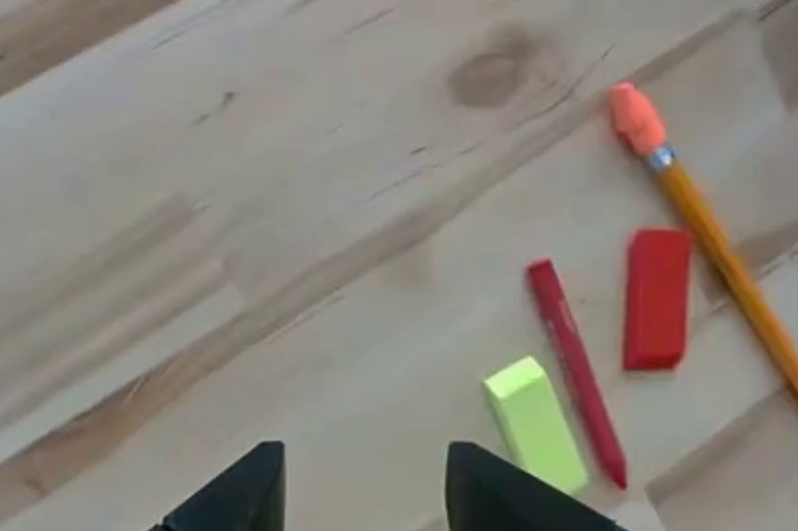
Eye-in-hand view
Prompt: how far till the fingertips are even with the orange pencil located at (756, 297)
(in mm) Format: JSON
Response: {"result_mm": 134}

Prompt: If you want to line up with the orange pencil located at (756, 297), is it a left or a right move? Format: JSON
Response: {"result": "right"}

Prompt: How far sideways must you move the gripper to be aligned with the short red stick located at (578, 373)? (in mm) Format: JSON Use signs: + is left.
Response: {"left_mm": -80}

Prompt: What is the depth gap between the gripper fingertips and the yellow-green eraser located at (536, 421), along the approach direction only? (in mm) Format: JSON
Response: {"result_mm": 106}

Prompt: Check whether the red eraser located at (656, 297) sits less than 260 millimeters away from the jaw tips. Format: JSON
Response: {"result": true}

